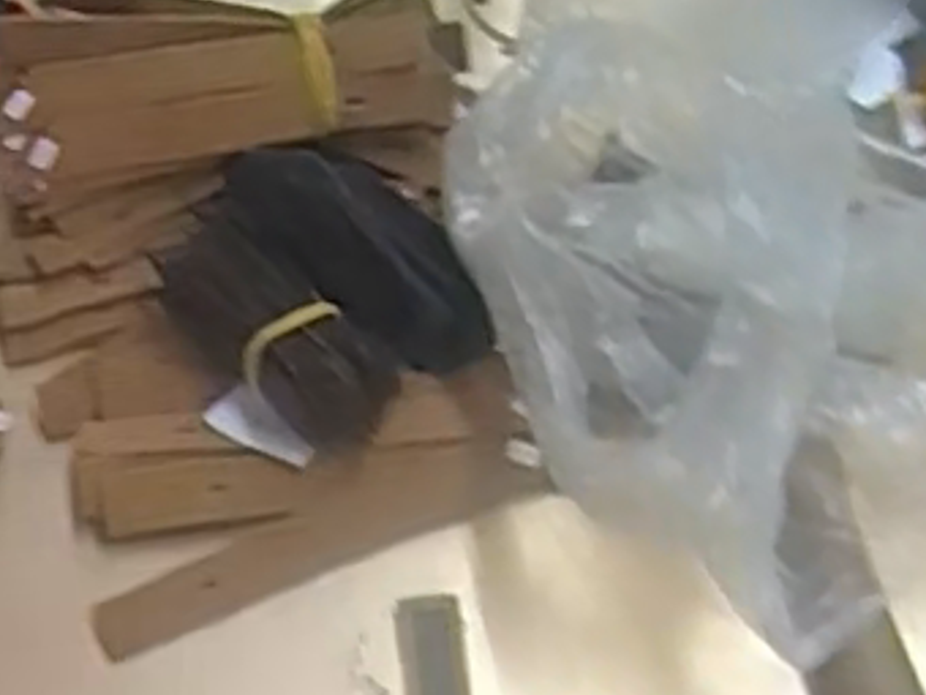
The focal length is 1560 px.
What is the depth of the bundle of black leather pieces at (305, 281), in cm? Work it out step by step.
Endpoints: (229, 163), (479, 364)
Physical span ~ 9.0 cm
Apparent span = sqrt((479 - 229)**2 + (364 - 163)**2) = 321 px
Distance = focal length * physical span / apparent span = 1560 * 9.0 / 321 = 43.7 cm
